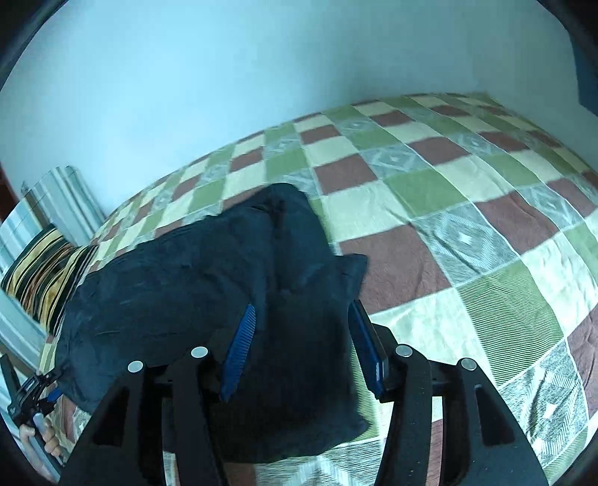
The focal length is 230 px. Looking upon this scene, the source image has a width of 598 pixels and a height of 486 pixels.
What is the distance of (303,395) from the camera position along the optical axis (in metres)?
0.13

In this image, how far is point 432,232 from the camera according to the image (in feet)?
0.76

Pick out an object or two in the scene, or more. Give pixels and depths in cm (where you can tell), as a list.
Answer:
- checked cover (467, 209): 23.3 cm
- jacket (194, 284)
- pale blue wall (224, 75): 55.4 cm

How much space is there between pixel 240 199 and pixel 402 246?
0.982 feet

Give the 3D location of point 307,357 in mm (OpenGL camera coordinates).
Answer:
(4, -75, -149)

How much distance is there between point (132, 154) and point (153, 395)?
1.01 metres

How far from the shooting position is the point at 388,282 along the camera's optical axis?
0.688 feet

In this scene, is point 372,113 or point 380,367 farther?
point 372,113

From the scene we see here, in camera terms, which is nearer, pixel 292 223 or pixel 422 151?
pixel 292 223

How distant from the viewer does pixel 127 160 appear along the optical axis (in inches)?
27.77

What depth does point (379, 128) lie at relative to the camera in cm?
45.3

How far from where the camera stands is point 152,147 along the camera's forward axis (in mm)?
692

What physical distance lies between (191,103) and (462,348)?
90.4cm

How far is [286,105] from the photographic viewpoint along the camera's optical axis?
0.65 metres

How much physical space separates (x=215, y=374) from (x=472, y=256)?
24.2cm

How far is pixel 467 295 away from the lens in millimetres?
167

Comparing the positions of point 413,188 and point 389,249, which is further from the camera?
point 413,188

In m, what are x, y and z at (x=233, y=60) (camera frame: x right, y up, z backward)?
(-0.219, 0.603, -0.521)
